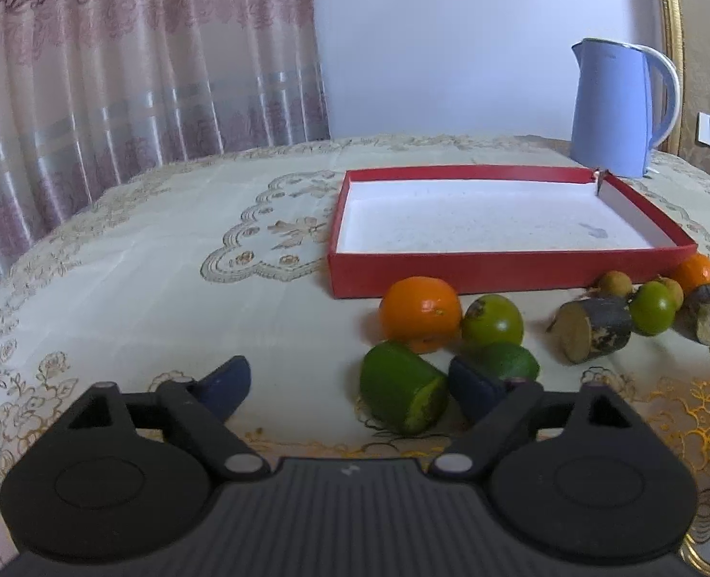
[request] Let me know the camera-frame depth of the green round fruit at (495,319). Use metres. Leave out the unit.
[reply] 0.169
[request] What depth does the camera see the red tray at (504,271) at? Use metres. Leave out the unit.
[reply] 0.216
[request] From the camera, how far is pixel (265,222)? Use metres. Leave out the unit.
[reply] 0.363
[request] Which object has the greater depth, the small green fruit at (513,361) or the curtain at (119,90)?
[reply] curtain
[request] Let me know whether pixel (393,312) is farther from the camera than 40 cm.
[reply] No.
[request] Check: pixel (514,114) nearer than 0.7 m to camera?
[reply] No.
